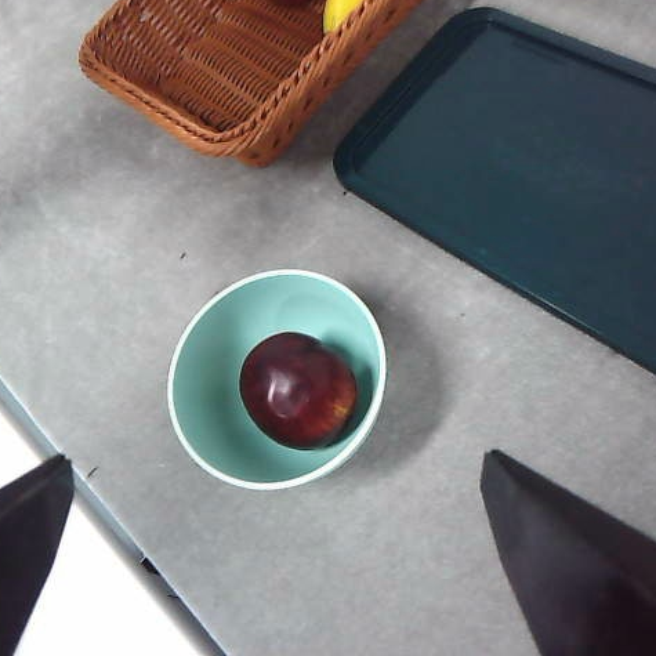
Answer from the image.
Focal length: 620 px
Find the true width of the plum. The estimated width of the plum is 64 mm.
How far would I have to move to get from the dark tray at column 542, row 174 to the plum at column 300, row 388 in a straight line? The dark tray and the plum are 202 mm apart.
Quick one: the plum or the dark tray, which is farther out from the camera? Comparing how far the dark tray and the plum are from the camera, the farther is the dark tray.
